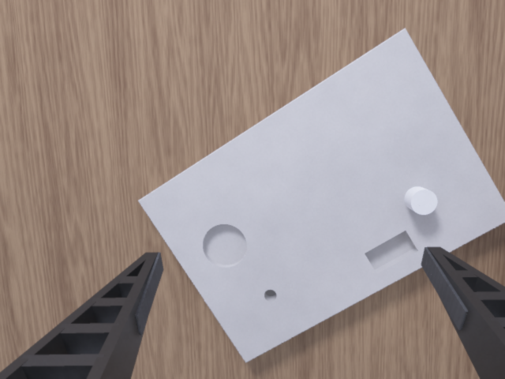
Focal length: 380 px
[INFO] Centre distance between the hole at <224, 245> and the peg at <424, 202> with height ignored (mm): 111 mm
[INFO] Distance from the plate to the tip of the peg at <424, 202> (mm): 11 mm
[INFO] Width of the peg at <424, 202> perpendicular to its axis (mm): 13 mm
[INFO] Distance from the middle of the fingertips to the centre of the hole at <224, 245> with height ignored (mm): 42 mm
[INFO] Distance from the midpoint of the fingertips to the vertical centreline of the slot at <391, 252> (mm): 62 mm
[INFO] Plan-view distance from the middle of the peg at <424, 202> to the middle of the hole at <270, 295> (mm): 100 mm
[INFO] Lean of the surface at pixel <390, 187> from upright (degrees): 90°
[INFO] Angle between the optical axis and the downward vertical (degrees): 10°
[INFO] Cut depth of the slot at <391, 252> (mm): 6 mm
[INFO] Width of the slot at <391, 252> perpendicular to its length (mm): 14 mm
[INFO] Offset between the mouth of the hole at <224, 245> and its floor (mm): 4 mm
